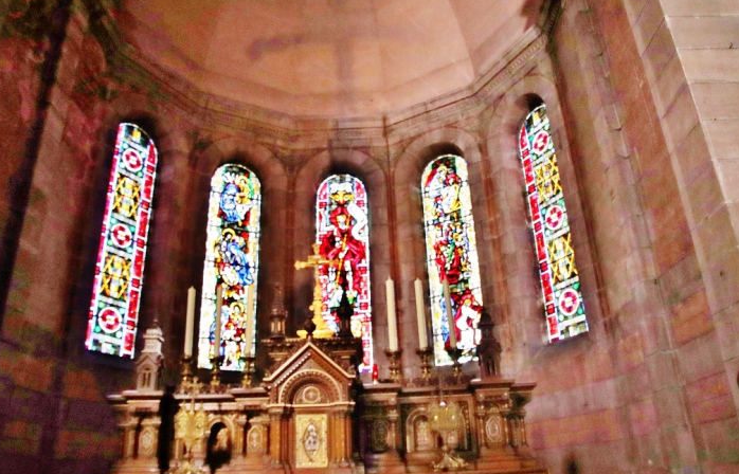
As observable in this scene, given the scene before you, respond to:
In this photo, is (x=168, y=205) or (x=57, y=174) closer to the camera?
(x=57, y=174)

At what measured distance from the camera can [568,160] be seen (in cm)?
900

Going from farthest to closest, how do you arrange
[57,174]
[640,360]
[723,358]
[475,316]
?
[475,316]
[57,174]
[640,360]
[723,358]

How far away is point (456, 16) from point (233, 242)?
228 inches

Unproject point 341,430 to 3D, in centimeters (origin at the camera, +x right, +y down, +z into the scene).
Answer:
(-25, 174, 559)

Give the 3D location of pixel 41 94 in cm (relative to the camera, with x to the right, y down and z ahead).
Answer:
(-418, -181, 795)

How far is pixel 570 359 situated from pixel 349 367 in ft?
12.7

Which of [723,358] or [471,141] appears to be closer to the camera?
[723,358]

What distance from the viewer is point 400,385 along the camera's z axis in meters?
6.01

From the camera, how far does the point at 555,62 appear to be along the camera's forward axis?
9.63 metres

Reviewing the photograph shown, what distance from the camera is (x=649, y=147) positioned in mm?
6297

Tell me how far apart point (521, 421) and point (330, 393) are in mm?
1822

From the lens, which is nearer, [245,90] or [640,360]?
[640,360]

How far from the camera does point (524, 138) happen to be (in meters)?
10.7

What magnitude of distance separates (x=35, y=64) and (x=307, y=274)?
5.23 metres

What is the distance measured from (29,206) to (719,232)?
7136 mm

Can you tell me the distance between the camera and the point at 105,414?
8498mm

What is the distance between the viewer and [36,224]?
745cm

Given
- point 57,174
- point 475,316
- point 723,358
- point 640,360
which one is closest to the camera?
point 723,358

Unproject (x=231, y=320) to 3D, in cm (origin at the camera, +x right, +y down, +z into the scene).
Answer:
(-228, 137, 1028)

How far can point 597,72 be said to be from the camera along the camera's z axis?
24.9 feet

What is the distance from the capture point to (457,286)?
10.7 m

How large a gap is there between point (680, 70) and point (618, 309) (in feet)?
10.4
